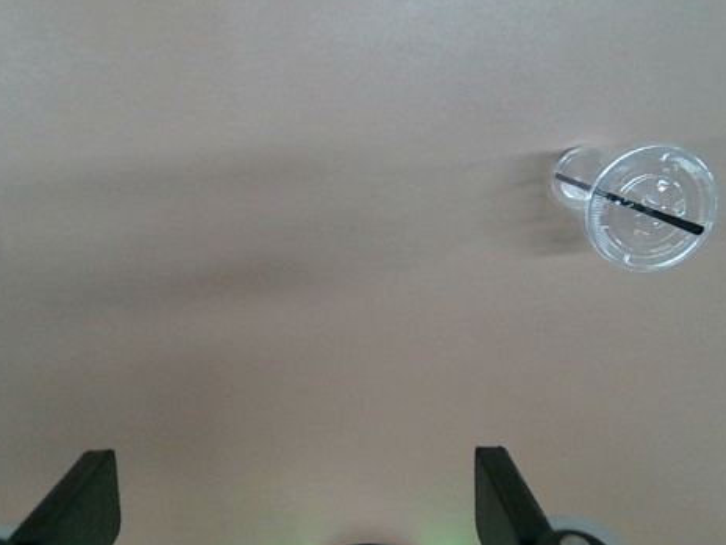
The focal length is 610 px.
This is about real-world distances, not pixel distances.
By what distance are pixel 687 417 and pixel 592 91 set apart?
1.211 ft

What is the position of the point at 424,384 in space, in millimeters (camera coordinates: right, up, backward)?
(65, -118, -656)

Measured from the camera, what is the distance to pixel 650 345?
64.5cm

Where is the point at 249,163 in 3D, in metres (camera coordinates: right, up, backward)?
(-0.110, 0.105, -0.576)

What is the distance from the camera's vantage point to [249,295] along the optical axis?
620 millimetres

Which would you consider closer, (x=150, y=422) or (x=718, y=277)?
(x=718, y=277)

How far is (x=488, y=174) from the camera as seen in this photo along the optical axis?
58.4cm

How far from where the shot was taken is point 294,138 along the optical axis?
569 millimetres

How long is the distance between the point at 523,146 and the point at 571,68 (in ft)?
0.27

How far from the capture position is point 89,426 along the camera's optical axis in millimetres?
667

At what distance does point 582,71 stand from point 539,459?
1.358 ft

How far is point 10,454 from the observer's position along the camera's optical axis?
678mm

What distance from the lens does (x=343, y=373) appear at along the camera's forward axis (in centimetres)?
65.0

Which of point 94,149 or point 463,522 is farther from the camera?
point 463,522

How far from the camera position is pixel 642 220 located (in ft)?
1.52

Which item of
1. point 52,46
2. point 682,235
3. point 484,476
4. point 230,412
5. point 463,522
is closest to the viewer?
point 484,476

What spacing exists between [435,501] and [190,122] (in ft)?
1.62

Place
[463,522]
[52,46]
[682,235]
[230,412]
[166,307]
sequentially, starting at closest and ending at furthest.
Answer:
[682,235]
[52,46]
[166,307]
[230,412]
[463,522]

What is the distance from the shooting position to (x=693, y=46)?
0.55 m

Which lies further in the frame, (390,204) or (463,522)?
(463,522)

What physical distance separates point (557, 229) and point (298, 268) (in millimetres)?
260

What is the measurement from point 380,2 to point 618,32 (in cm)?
21.7

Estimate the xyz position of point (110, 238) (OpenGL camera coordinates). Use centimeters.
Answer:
(-25.5, 3.4, -59.7)
